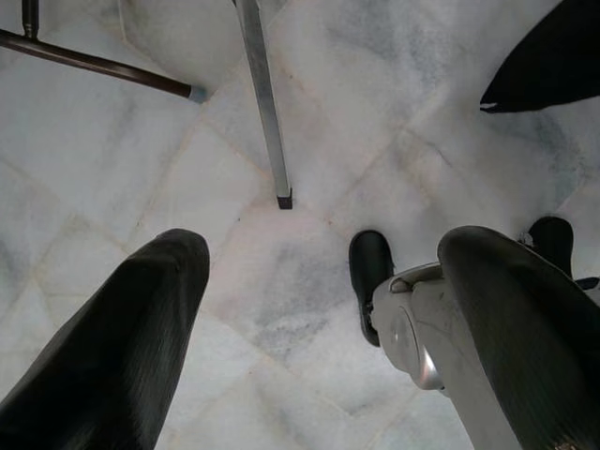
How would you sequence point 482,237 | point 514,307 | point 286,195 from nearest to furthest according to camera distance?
point 514,307, point 482,237, point 286,195

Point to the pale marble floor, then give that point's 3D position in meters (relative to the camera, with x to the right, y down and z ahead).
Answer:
(309, 122), at (0.011, -0.168, 0.627)

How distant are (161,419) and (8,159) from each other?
77.9 cm

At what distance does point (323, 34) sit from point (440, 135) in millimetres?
250

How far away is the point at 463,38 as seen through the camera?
1.981ft

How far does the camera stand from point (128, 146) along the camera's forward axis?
64.7 centimetres

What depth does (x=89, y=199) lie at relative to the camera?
0.660 meters

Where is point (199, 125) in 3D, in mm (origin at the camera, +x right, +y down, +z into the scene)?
(-173, -166, 636)

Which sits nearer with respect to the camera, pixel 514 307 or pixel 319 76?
pixel 514 307

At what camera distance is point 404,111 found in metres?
0.619

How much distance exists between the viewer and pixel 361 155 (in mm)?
628

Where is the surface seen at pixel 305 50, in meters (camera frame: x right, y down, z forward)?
(0.004, -0.284, 0.618)

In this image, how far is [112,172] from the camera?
2.142ft

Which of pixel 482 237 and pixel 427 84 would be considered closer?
pixel 482 237

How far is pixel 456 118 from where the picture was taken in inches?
24.21

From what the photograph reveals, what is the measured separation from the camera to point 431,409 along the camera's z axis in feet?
2.134

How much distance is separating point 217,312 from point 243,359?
3.70 inches

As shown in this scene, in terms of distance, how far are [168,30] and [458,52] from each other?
475 mm
